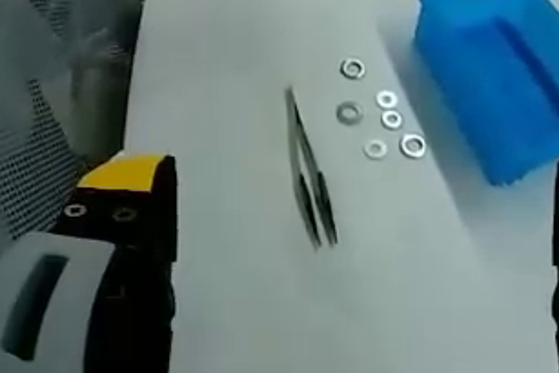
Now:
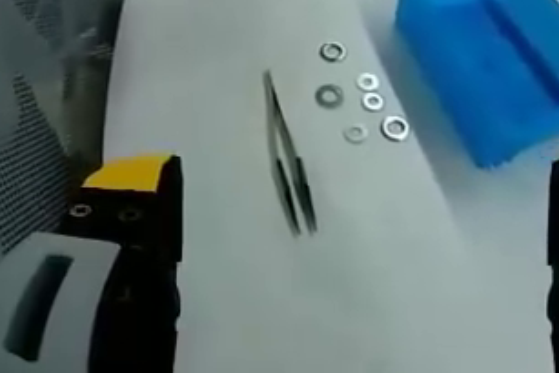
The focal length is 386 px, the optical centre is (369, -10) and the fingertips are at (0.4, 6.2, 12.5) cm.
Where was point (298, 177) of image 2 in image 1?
[319, 192]
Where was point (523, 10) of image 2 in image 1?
[537, 31]
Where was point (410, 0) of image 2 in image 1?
[430, 21]
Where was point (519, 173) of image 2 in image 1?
[530, 192]
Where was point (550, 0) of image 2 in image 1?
out of view
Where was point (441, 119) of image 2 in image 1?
[458, 138]
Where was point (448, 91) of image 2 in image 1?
[466, 112]
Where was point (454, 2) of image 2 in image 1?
[471, 23]
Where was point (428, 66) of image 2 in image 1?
[448, 88]
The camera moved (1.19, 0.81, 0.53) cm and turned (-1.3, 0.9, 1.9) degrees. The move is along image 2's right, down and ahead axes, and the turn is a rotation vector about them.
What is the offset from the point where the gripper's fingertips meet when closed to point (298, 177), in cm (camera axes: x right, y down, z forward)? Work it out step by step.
Same point in image 1: (319, 192)
Lens distortion: too large to triangulate
Depth ~ 21.1 cm
Right of the camera ~ -4.3 cm
Down from the camera ~ 11.3 cm
Offset = (right, down, depth) - fingertips = (-4.3, 11.3, 21.1) - (0.4, 6.2, 12.5) = (-4.7, 5.1, 8.6) cm
If I closed now, would that point be between the fingertips? no
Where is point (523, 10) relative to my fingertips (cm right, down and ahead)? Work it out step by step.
Same point in image 1: (537, 31)
Lens distortion: too large to triangulate
Depth ~ 33.0 cm
Right of the camera ~ 14.0 cm
Down from the camera ~ 1.8 cm
Offset = (right, down, depth) - fingertips = (14.0, 1.8, 33.0) - (0.4, 6.2, 12.5) = (13.6, -4.4, 20.5) cm
If I closed now, would that point be between the fingertips? no
